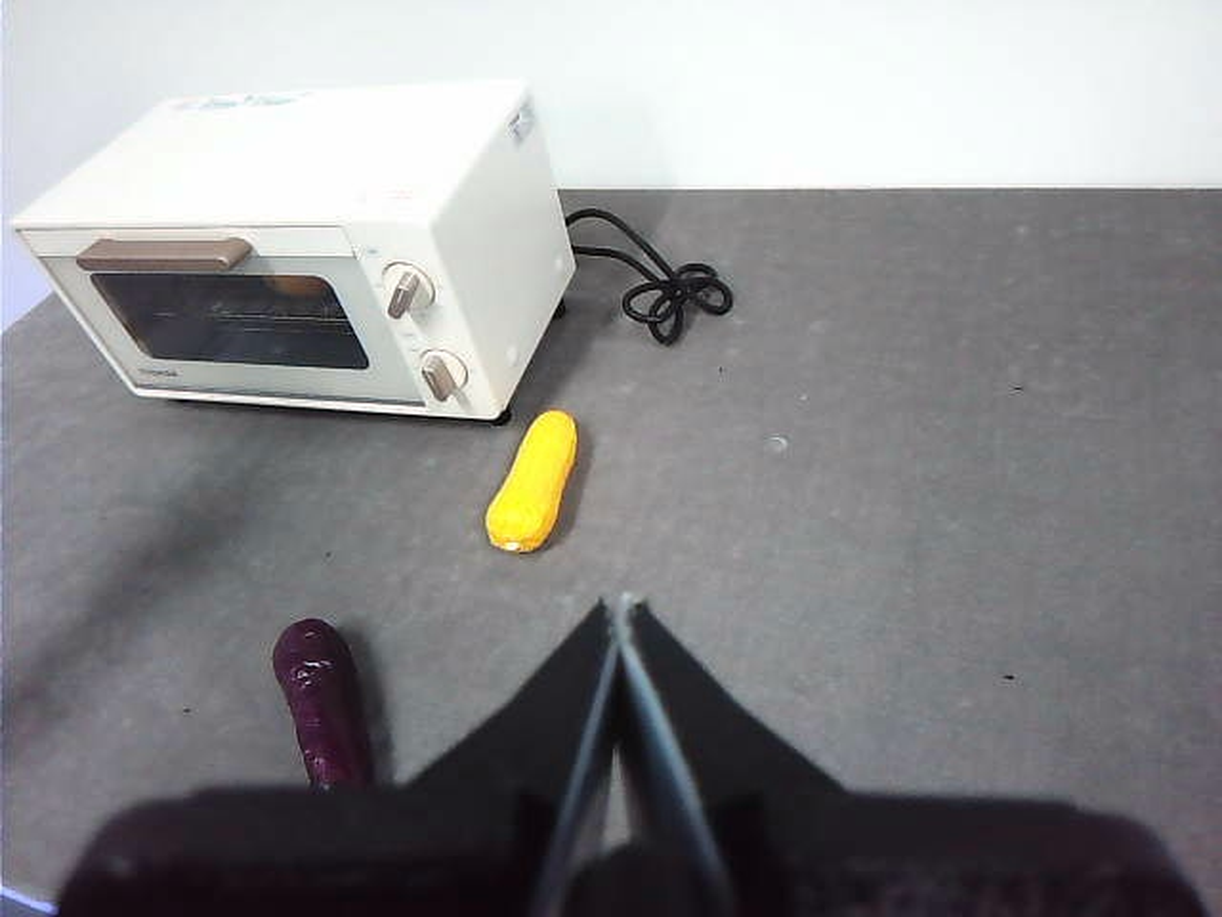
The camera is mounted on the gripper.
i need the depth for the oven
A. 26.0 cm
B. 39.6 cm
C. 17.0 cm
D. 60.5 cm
D
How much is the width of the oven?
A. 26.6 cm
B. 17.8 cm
A
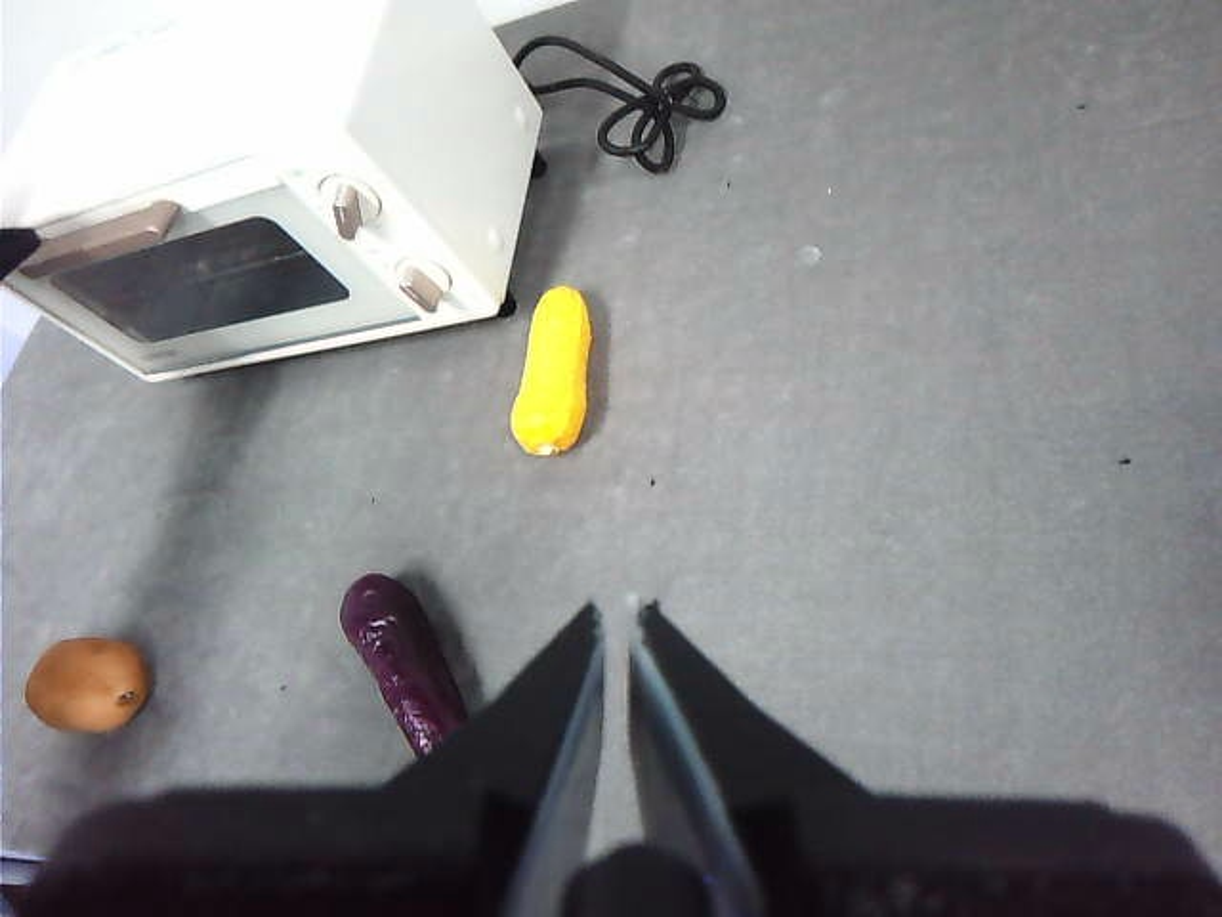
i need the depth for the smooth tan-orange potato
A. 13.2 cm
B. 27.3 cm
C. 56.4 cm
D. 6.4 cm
C
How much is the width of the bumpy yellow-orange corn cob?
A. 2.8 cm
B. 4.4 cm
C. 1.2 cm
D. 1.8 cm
B
